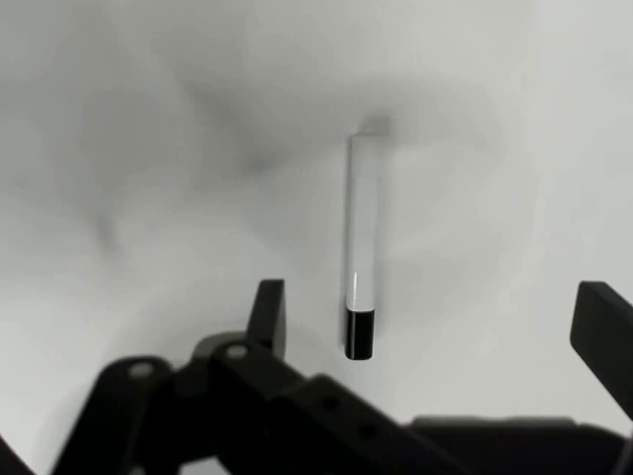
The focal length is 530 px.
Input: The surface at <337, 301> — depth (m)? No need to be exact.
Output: Around 0.34 m.
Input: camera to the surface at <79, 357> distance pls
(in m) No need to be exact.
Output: Roughly 0.34 m from the viewpoint.
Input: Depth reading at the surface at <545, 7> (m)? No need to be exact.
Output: I'd say 0.28 m.
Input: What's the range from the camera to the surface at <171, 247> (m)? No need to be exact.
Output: It's 0.32 m away.
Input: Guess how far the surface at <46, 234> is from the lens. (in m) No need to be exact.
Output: Close to 0.31 m.
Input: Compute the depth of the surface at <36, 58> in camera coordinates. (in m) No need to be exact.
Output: Looks like 0.28 m.
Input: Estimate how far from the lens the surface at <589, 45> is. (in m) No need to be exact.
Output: Looks like 0.29 m.
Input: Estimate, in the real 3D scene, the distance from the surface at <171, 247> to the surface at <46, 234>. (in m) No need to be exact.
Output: Somewhere around 0.07 m.
